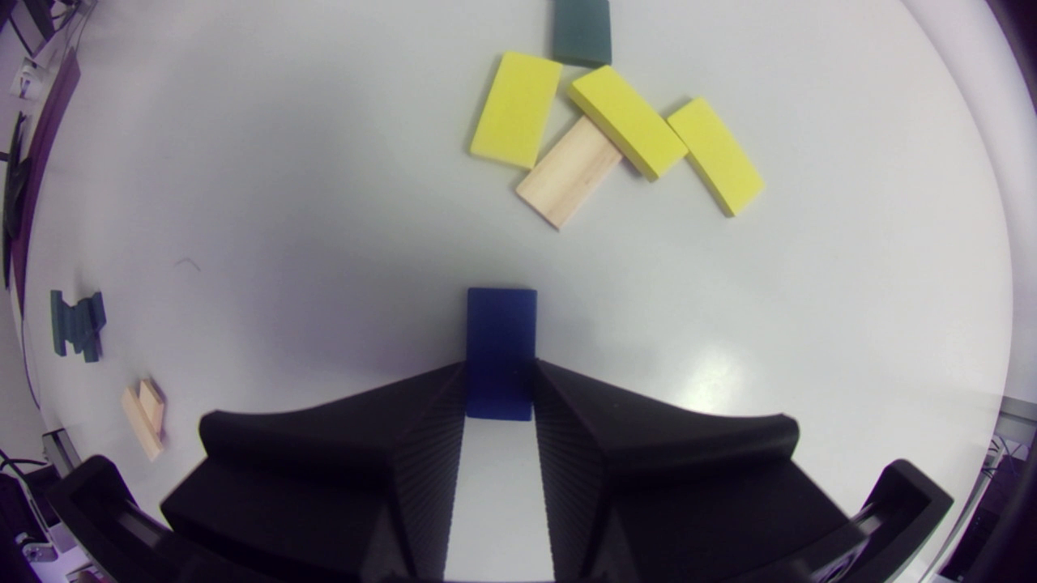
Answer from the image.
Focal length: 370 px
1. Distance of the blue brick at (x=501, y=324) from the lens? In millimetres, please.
124 millimetres
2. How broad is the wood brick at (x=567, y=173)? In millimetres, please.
19 millimetres
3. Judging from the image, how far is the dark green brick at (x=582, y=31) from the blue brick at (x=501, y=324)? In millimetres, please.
110 millimetres
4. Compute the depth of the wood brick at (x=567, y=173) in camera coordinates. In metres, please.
0.113 metres
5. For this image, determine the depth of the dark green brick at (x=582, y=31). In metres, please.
0.112 metres
